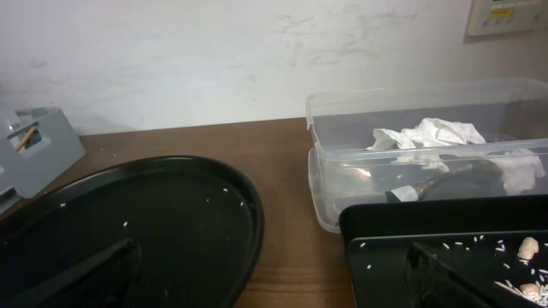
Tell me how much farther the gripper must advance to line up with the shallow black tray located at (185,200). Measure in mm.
260 mm more.

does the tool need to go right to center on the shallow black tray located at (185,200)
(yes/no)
No

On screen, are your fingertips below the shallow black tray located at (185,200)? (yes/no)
Yes.

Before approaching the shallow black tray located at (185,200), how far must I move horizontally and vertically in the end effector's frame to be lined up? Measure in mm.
Shift 125 mm to the left and 155 mm down.

